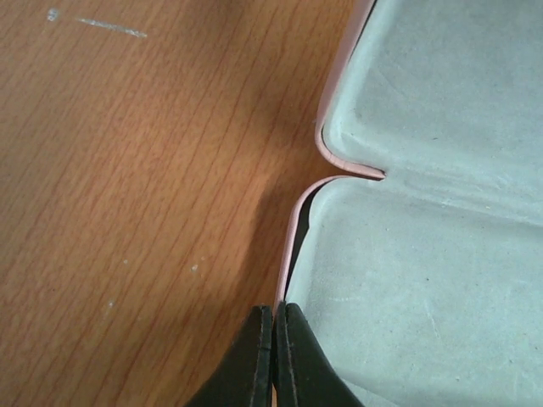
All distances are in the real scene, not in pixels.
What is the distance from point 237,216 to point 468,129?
3.24 inches

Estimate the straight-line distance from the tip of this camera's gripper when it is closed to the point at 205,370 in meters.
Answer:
0.03

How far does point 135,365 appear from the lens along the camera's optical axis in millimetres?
97

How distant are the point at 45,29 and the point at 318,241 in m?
0.12

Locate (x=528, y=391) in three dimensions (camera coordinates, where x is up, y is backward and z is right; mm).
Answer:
(-60, -106, 84)

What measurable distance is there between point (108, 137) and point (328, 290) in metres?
0.09

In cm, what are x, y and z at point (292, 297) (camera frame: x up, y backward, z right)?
(-2.8, -10.1, 0.7)

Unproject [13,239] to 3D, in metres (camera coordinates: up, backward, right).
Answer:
(-0.010, -0.098, -0.076)

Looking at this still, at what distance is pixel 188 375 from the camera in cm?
9.8

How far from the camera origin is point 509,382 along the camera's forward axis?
10.7cm

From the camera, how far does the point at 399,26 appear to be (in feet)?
0.34

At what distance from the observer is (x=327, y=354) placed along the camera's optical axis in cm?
10.3

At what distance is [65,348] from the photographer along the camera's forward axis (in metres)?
0.10

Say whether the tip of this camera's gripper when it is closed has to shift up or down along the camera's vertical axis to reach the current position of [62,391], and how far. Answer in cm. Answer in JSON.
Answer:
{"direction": "down", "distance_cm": 1.8}

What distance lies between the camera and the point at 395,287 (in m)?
0.11

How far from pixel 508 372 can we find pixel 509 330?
0.044 ft

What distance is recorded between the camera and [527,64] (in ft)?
0.36

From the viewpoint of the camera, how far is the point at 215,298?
103 millimetres

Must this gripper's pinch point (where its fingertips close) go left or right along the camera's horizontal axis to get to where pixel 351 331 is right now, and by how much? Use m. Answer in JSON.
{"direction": "right", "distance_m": 0.025}

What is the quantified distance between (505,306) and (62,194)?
0.15 meters

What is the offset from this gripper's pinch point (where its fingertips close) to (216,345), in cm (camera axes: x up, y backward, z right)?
(-0.8, -0.6, -1.7)

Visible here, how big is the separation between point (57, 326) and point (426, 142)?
12.8 centimetres
